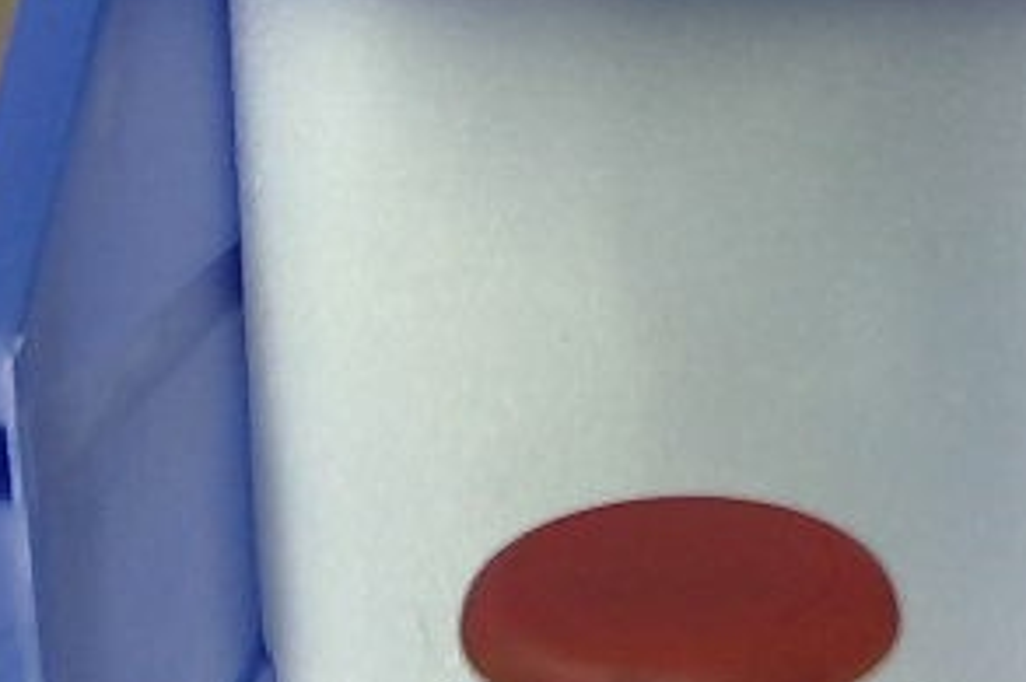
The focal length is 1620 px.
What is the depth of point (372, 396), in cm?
30.3
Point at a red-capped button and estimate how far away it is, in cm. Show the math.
Position in the image: (681, 624)
Edge pixels: (463, 631), (894, 631)
Span in the image = 894 - 463 = 431 px
Physical span ≈ 4.0 cm
Depth = focal length * physical span / span in the image = 1620 * 4.0 / 431 = 15.0 cm
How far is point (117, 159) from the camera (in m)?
0.247
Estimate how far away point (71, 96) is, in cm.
23.4
